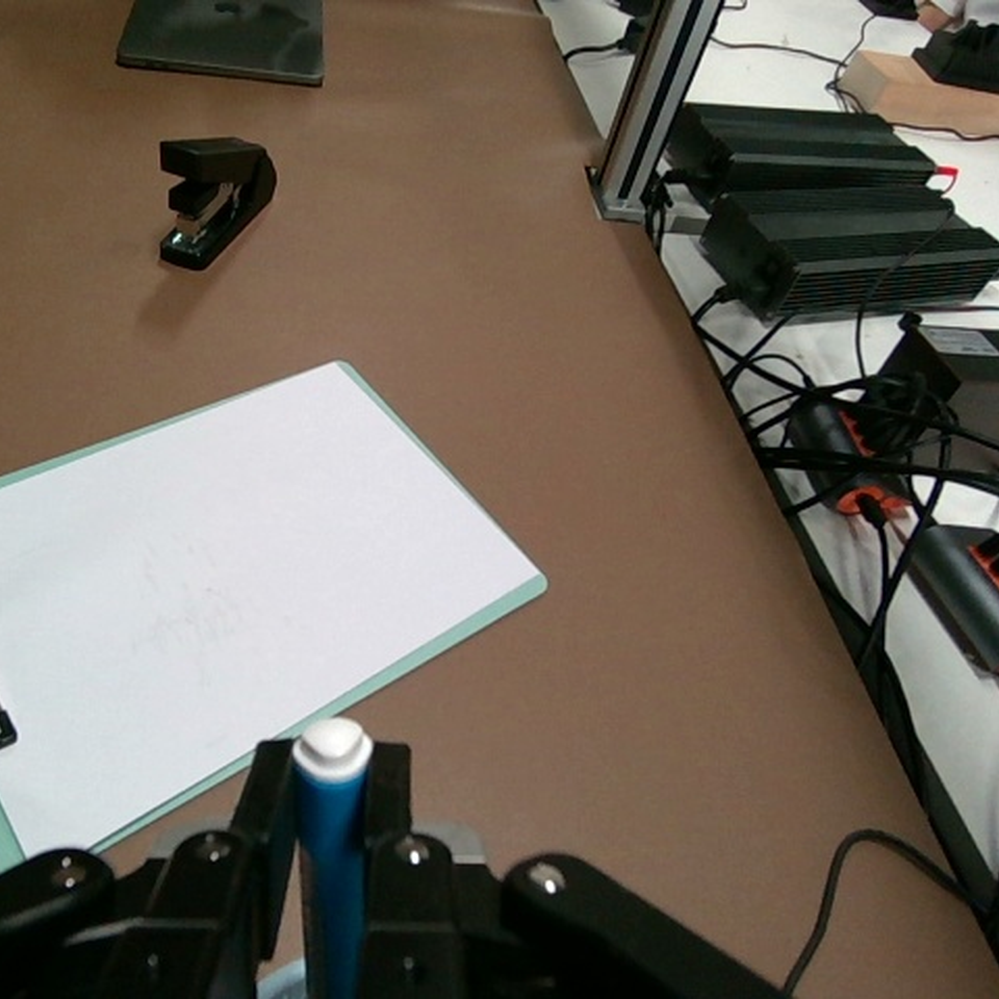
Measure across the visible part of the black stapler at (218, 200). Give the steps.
Physical span ≈ 8.2 cm
Endpoints: (218, 138), (218, 252)
Apparent span = 252 - 138 = 114 px
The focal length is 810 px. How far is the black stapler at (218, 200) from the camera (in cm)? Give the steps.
Distance = focal length * physical span / apparent span = 810 * 8.2 / 114 = 58.3 cm
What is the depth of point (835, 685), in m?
0.450
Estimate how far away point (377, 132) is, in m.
0.799
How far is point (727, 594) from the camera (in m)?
0.483
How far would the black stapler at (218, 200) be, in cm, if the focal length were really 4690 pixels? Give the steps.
Distance = focal length * physical span / apparent span = 4690 * 8.2 / 114 = 337.4 cm
